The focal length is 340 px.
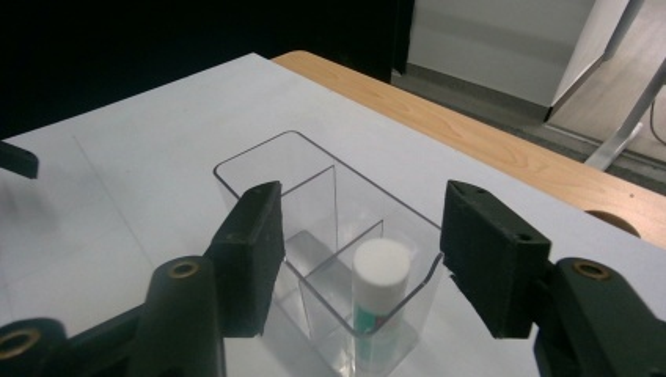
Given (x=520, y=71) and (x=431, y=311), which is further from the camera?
(x=520, y=71)

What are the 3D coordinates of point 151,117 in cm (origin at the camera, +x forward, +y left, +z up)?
(44.5, 23.7, 9.3)

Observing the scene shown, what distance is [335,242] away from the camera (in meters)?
0.253

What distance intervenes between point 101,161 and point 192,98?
15.1 cm

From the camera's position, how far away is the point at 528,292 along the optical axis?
2.85 inches

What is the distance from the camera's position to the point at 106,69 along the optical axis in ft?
2.622

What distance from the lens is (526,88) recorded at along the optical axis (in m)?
1.555

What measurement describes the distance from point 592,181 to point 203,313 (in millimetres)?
414

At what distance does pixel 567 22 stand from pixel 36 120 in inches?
68.37

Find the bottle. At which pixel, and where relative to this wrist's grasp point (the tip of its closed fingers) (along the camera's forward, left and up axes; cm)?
(379,302), offset (3.6, -1.2, -4.3)

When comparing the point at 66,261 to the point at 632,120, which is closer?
the point at 66,261

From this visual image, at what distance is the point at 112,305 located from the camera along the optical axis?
250 millimetres

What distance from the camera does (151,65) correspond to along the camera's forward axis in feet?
2.854

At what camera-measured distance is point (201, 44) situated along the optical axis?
0.952 m

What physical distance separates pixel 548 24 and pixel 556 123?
439mm

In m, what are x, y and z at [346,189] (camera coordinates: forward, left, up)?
(0.207, -0.008, -0.001)

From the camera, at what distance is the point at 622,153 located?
4.559 feet

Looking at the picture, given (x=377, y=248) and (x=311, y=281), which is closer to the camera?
(x=377, y=248)
